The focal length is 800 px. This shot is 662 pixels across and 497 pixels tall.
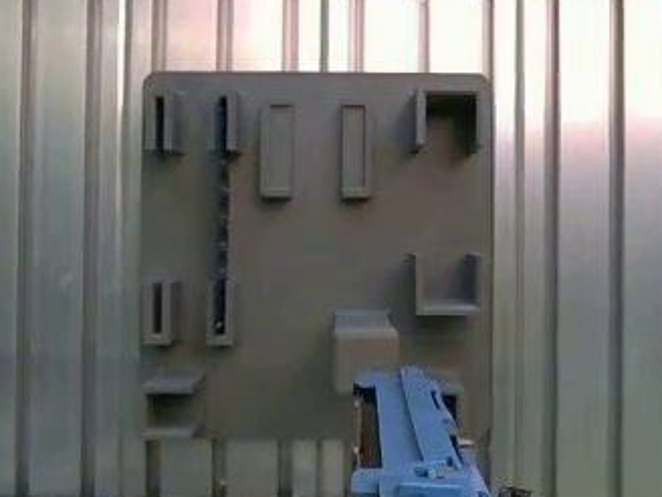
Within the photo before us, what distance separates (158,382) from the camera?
0.449 metres

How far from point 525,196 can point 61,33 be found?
0.297m

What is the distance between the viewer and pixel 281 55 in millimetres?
478

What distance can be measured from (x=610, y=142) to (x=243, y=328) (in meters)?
0.247

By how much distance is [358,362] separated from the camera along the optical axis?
336 millimetres

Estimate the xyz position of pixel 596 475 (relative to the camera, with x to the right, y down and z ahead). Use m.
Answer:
(0.161, 0.137, 0.481)

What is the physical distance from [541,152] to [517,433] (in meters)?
0.170

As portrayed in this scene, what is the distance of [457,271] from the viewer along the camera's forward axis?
0.467m

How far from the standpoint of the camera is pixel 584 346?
478 millimetres

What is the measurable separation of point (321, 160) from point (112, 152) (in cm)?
12.7

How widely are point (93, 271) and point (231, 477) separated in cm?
14.8

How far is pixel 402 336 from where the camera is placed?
1.556 ft

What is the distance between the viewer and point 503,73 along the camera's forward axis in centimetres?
47.4

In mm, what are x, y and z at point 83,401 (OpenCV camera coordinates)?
(-147, 91, 487)

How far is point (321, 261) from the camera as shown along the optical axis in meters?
0.472

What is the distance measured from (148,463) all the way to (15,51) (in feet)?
0.852

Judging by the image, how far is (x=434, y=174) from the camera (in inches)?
18.45

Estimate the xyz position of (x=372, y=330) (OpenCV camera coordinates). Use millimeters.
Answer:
(18, 34, 340)
